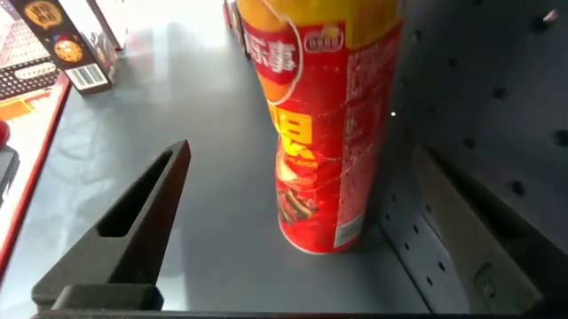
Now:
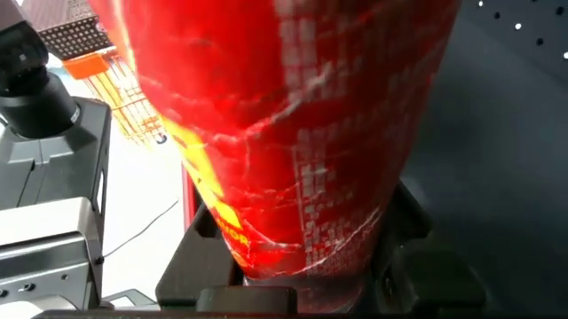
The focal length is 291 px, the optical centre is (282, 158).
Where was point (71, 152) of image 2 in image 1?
out of view
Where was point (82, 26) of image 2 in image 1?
[0, 73]
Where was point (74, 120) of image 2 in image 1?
out of view
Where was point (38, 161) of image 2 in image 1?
out of view
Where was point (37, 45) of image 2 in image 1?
out of view
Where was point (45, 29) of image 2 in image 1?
out of view
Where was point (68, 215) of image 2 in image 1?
out of view
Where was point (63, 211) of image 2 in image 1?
out of view
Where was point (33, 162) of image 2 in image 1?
out of view
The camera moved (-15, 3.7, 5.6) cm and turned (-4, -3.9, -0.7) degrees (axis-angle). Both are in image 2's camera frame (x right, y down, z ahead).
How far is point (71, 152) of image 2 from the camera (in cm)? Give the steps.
Same point in image 1: out of view, so can't triangulate
Depth ≈ 42.1 cm
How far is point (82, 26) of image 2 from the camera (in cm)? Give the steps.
Same point in image 1: (0, 73)
Lens distortion: small
Corrected for the turn = (0, 73) rotated by (4, 3.9, 0.7) degrees = (31, 53)
Disparity in x = 31 - 82 = -51 px
Pixels from centre = 31 - 282 = -251 px
Depth = (focal length * move right - pixels from centre * move ahead) / disparity = (291 * (-15) - (-251) * 5.6) / (-51) = (-4365 - (-1405.6)) / (-51) = -2959.4 / (-51) = 58.0 cm
